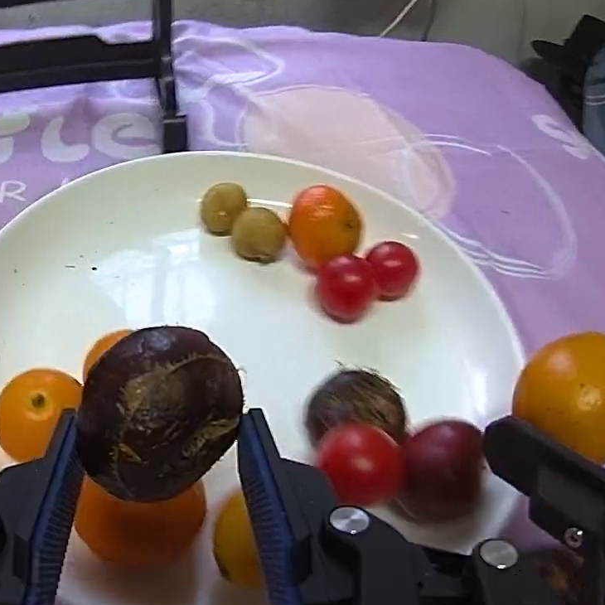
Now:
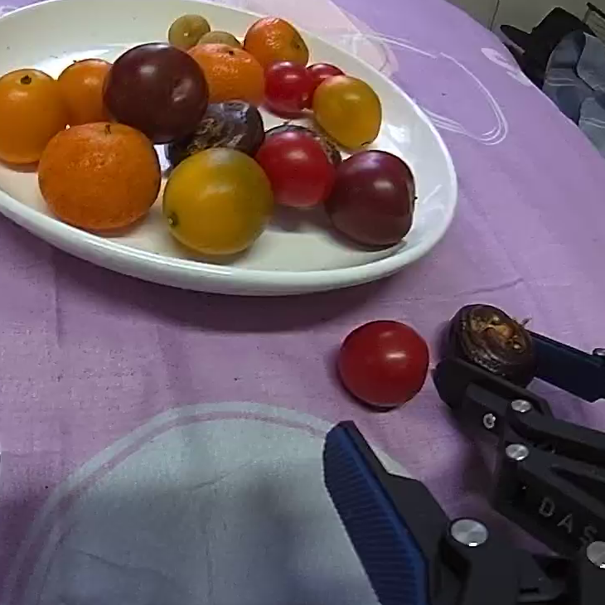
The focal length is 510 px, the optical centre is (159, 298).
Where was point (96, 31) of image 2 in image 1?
[115, 217]
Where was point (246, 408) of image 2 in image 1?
out of view
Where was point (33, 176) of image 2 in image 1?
hidden
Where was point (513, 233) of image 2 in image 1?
hidden
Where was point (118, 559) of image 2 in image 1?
out of view
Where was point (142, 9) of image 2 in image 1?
[164, 178]
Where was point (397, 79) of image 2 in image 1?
[456, 214]
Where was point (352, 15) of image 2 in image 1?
[396, 114]
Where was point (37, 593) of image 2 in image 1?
out of view
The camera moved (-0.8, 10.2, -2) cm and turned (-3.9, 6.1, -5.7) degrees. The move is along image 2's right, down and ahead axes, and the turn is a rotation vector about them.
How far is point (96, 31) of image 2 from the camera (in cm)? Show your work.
In image 1: (115, 217)
Lens distortion: too large to triangulate
Estimated depth: about 28.5 cm
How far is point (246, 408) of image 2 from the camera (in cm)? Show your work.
In image 1: out of view, so can't triangulate
Estimated depth: about 16.3 cm
